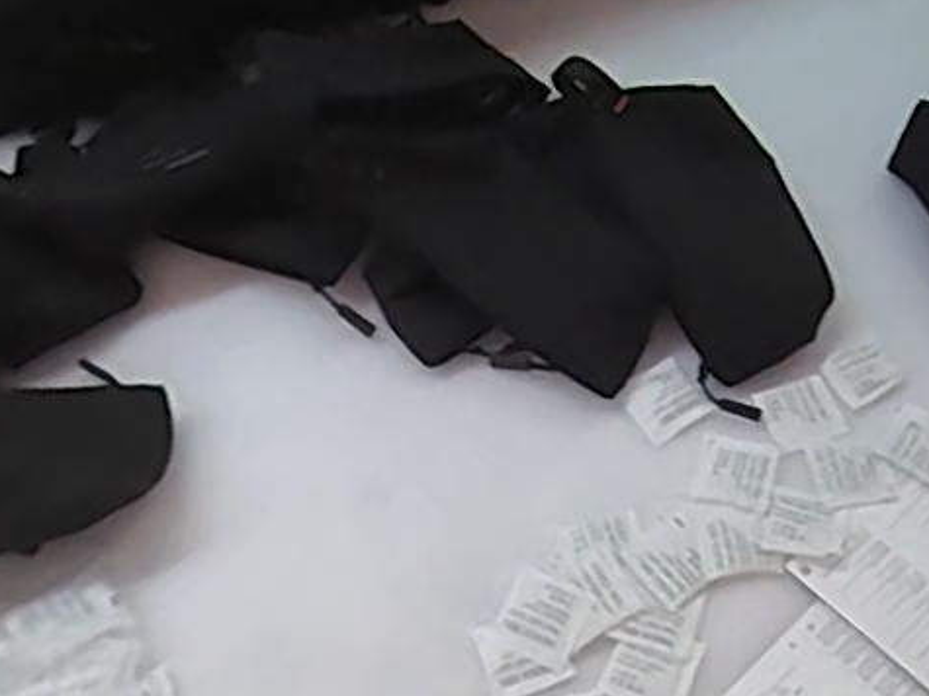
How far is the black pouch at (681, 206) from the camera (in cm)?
66.1
